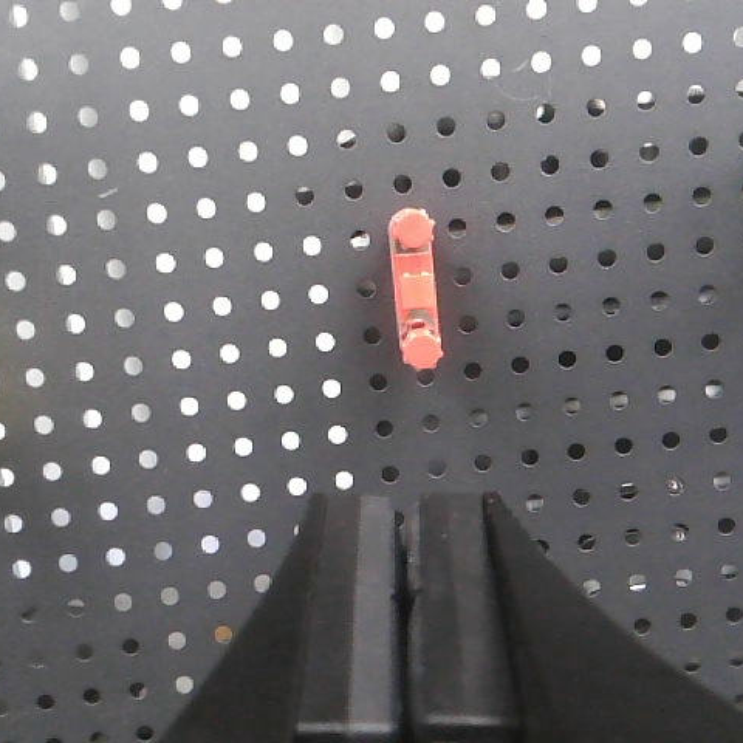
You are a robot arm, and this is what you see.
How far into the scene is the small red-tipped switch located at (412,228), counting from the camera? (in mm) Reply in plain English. Looking through the camera, the small red-tipped switch located at (412,228) is about 223 mm away.
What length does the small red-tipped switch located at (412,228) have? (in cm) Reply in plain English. The longest visible dimension of the small red-tipped switch located at (412,228) is 4.7 cm.
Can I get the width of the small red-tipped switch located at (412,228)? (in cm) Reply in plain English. A gripper closing on the small red-tipped switch located at (412,228) needs an opening of about 1.2 cm.
